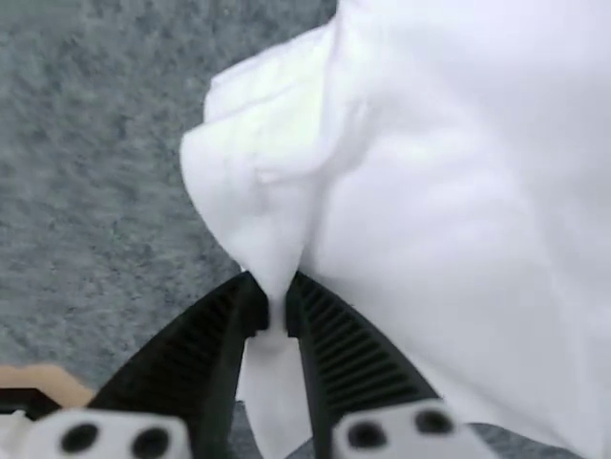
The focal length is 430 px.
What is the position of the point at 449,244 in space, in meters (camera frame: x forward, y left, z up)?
(0.109, -0.037, -0.005)

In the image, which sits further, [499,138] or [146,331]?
[146,331]

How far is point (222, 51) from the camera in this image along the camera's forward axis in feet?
0.293

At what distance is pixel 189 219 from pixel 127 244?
0.066 ft

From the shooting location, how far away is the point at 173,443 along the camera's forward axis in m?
0.072

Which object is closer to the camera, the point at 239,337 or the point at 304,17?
the point at 304,17

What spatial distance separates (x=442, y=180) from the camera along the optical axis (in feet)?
0.335

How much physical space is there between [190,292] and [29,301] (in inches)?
1.99

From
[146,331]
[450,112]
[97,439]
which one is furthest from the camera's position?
[146,331]

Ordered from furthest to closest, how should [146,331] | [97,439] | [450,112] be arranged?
[146,331], [450,112], [97,439]

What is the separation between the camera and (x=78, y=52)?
9.2 cm

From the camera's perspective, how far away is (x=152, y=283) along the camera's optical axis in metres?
0.122

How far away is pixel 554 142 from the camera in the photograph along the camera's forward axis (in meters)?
0.095

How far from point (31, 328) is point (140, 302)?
40mm

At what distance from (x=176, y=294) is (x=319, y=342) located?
46 mm

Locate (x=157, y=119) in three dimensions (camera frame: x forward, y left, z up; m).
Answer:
(0.098, 0.032, 0.023)

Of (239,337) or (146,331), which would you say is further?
(146,331)

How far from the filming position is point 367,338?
0.100 meters

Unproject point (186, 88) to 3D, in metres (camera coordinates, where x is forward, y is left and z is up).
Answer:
(0.094, 0.024, 0.029)

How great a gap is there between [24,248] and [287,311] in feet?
0.245

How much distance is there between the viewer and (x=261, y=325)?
0.399 ft

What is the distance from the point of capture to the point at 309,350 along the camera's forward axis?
0.099 metres

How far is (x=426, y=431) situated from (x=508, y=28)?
7.8cm
